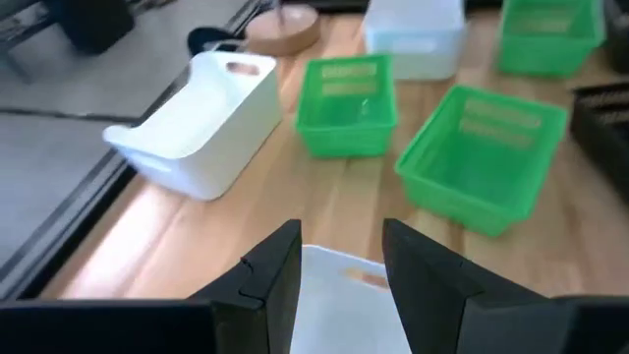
the black basket at [600, 127] L/R of the jaws	Right
the white basket at [203, 165] lateral offset from jaws	Left by 130 mm
the green basket at [473, 163] side relative to gripper (left/right)	Right
the green basket at [473, 163] depth along approach from the jaw tips	245 mm
the white basket at [203, 165] distance along gripper axis	224 mm
